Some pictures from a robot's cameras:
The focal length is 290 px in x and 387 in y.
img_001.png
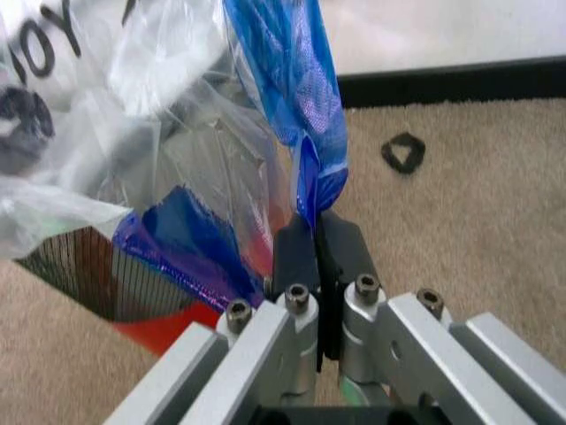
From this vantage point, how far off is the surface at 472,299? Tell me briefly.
Maybe 31.5 cm.

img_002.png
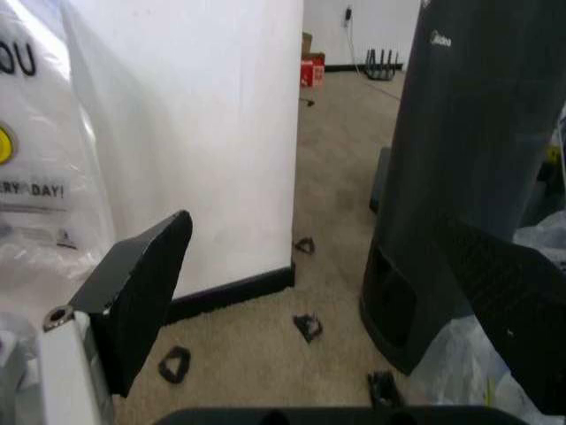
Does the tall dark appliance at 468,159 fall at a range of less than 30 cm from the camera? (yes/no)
no

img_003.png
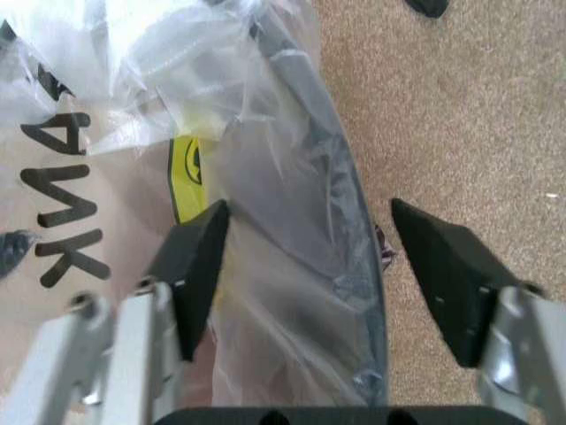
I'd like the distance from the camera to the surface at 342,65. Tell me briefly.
I'd estimate 35.0 cm.

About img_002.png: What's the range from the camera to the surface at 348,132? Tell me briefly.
About 173.6 cm from the camera.

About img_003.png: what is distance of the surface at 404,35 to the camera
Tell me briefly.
Maybe 33.1 cm.

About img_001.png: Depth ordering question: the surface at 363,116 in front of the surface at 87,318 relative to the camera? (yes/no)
no

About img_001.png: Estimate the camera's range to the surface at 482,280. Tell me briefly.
Looks like 32.4 cm.

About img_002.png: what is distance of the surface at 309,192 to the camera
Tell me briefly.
It's roughly 116.9 cm from the lens.

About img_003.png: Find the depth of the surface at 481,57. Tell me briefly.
Maybe 30.7 cm.

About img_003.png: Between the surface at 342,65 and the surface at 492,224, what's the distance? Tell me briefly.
Around 21.0 cm, point to point.

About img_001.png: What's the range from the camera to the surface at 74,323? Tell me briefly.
The camera is 41.7 cm from the surface at 74,323.

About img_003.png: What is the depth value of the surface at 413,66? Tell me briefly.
Depth: 32.7 cm.

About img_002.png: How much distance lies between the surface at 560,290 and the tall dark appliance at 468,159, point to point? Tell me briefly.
Just about 43.7 cm.

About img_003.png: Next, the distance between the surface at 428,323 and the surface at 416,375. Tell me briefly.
4.3 cm or so.

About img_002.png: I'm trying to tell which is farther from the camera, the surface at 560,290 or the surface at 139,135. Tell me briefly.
The surface at 139,135.

